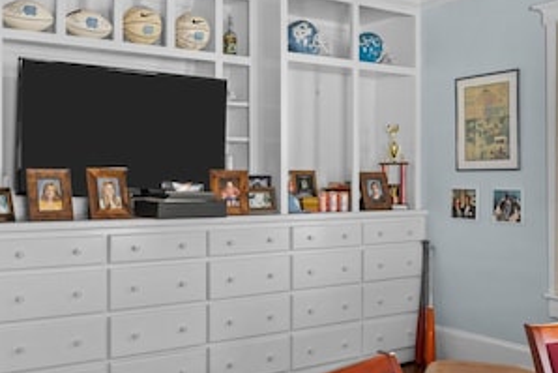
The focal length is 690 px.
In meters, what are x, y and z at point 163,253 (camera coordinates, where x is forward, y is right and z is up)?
(3.68, -0.62, -0.36)

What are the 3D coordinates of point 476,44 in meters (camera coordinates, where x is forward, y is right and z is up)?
(4.75, 1.32, 0.96)

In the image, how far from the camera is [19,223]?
3.21 metres

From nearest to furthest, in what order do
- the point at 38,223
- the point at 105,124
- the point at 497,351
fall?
the point at 38,223 < the point at 105,124 < the point at 497,351

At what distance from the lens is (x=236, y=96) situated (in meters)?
4.61

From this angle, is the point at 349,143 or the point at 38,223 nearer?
the point at 38,223

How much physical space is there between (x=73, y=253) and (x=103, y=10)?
1575mm

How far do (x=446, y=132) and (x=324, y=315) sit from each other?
159 centimetres

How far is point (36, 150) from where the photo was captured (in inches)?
144

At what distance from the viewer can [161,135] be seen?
4.09m

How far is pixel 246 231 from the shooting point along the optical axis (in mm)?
4010

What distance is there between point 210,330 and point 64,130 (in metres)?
1.39

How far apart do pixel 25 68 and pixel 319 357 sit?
2472 mm

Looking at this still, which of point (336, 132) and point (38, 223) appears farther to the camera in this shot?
point (336, 132)

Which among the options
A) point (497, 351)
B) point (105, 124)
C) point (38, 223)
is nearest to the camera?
point (38, 223)

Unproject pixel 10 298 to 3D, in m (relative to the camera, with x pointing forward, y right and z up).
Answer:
(3.19, -1.28, -0.53)

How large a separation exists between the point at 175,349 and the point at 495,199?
2.31 meters

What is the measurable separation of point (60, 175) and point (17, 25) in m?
0.85

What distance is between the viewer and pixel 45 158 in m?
3.67

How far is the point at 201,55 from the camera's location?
4252mm

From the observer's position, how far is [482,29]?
4712 mm

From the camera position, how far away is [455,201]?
4.88 metres
